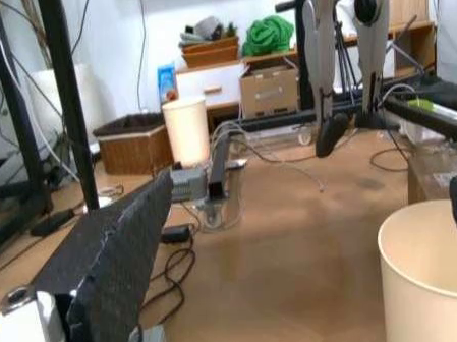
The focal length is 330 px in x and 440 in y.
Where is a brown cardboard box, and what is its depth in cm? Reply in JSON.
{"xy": [269, 90], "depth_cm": 205.9}
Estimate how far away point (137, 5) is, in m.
2.39
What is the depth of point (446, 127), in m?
1.33
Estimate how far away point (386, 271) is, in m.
0.47
